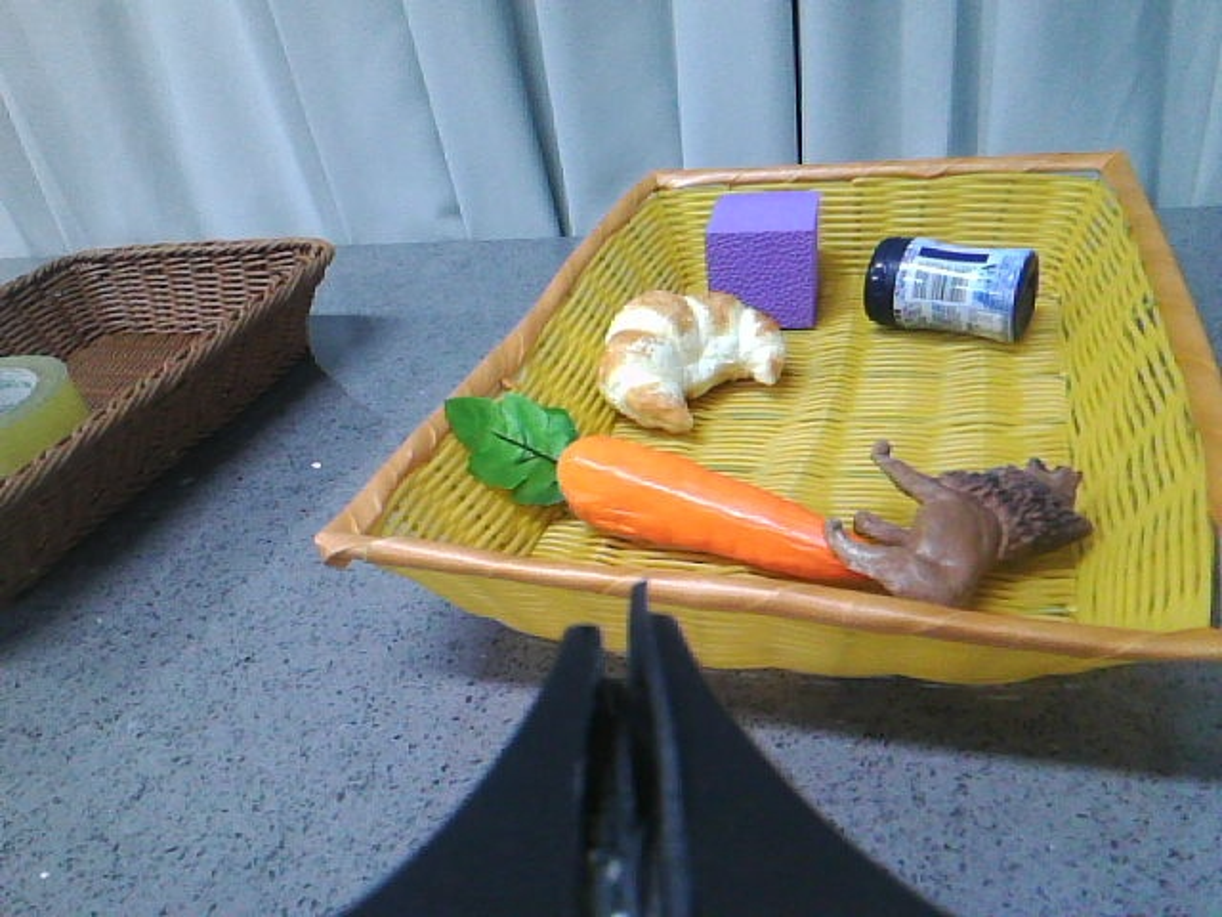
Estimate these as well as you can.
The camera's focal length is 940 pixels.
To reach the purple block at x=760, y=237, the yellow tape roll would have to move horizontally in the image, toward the right.
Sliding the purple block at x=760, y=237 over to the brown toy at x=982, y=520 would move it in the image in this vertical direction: down.
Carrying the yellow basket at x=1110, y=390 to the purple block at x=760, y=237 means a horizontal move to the left in the frame.
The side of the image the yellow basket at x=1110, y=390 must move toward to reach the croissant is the left.
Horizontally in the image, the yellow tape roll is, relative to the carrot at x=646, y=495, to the left.
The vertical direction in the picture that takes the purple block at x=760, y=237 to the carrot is down.
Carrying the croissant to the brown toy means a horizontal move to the right in the frame.
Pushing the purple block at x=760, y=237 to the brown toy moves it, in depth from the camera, closer
